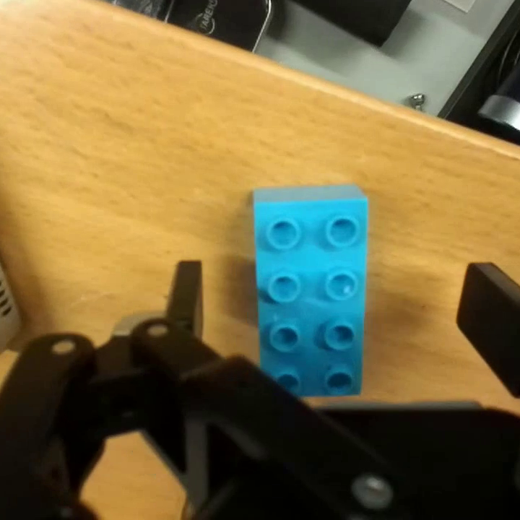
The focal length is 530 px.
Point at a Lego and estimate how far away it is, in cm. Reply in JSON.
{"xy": [309, 217], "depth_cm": 15.8}
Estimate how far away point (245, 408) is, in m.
0.09
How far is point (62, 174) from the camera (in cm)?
17.7
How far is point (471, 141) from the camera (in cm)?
16.8
